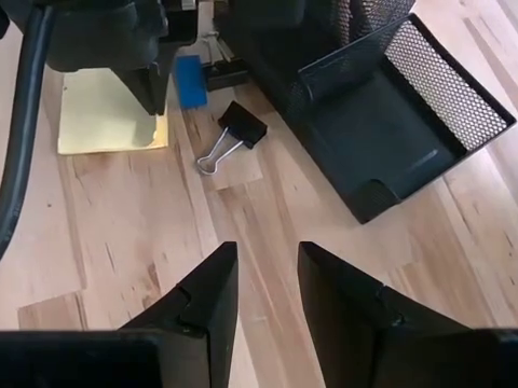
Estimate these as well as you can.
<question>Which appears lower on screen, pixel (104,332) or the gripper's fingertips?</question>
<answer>pixel (104,332)</answer>
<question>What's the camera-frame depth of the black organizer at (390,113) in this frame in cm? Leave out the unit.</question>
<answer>27.2</answer>
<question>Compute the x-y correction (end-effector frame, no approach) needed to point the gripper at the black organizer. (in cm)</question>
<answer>10.7 to the right; 2.0 up</answer>
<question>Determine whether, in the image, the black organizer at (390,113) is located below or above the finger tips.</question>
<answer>above</answer>
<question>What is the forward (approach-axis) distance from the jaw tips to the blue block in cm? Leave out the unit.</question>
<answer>18.3</answer>
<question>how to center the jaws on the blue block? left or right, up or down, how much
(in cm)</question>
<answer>4.7 to the left; 4.0 up</answer>
